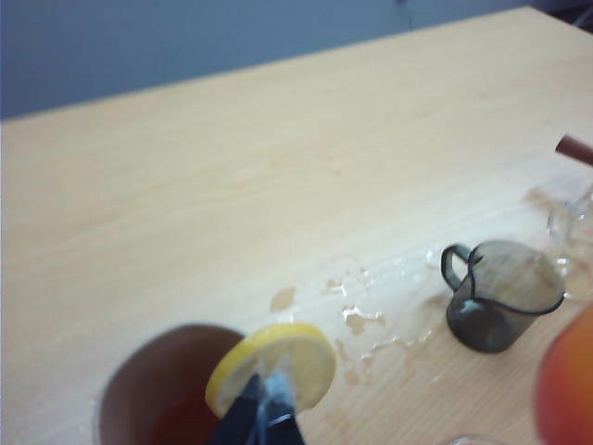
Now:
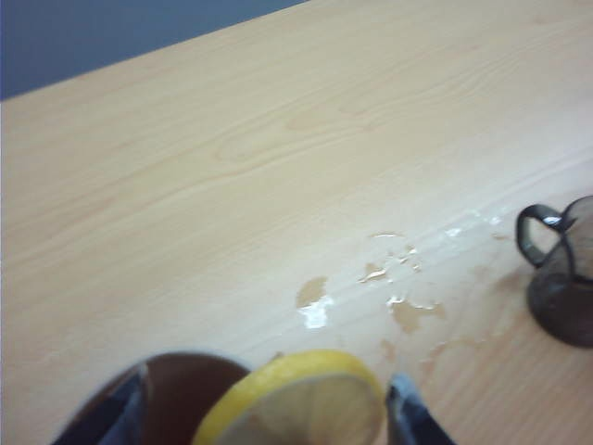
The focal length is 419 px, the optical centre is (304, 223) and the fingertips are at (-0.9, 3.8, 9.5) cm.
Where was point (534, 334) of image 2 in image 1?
[449, 340]
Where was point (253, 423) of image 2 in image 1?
[253, 364]
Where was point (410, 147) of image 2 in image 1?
[369, 190]
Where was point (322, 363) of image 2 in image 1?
[300, 330]
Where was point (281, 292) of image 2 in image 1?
[258, 297]
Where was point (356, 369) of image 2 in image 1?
[319, 338]
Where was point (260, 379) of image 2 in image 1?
[260, 336]
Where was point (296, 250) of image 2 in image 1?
[273, 265]
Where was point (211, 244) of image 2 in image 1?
[204, 255]
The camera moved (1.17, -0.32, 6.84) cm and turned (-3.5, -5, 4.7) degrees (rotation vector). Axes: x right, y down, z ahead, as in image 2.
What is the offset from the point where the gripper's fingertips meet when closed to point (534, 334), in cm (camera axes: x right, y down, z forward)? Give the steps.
Match in image 1: (449, 340)
Lens distortion: small
Corrected for the turn = (449, 340) rotated by (3.5, 5, -4.7) degrees = (497, 303)
Shift in x = 497 - 534 = -37 px
Pixels from centre = 497 - 304 = 193 px
Depth = (focal length * move right - pixels from centre * move ahead) / shift = (419 * 1.17 - 193 * 6.84) / (-37) = (490.23 - 1320.12) / (-37) = -829.89 / (-37) = 22.4 cm
Right of the camera = (x - centre x) * depth / focal length = (534 - 304) * 22.4 / 419 = 12.3 cm
Down from the camera = (y - centre y) * depth / focal length = (334 - 223) * 22.4 / 419 = 5.9 cm
From the fingertips = (right, down, depth) - fingertips = (12.3, 5.9, 22.4) - (-0.9, 3.8, 9.5) = (13.2, 2.1, 12.9) cm
Would closing now pinch that exact spot? no
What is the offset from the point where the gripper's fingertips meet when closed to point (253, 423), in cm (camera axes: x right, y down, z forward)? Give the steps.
Match in image 1: (253, 364)
Lens distortion: small
Corrected for the turn = (253, 364) rotated by (3.5, 5, -4.7) degrees = (301, 337)
Shift in y = 337 - 423 = -86 px
Pixels from centre = 337 - 223 = 114 px
Depth = (focal length * move down - pixels from centre * move ahead) / shift = (419 * (-0.32) - 114 * 6.84) / (-86) = (-134.08 - 779.76) / (-86) = -913.84 / (-86) = 10.6 cm
Right of the camera = (x - centre x) * depth / focal length = (253 - 304) * 10.6 / 419 = -1.3 cm
Down from the camera = (y - centre y) * depth / focal length = (423 - 223) * 10.6 / 419 = 5.1 cm
From the fingertips = (right, down, depth) - fingertips = (-1.3, 5.1, 10.6) - (-0.9, 3.8, 9.5) = (-0.4, 1.3, 1.1) cm
Would closing now pinch that exact spot? maybe
